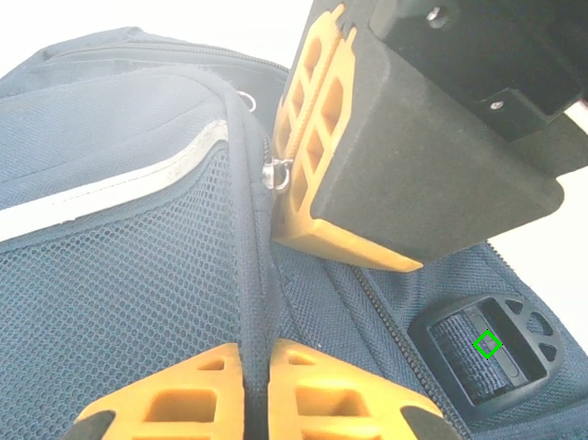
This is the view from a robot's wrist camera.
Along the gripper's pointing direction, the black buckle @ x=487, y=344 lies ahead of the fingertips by 23mm.
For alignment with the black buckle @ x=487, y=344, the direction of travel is right.
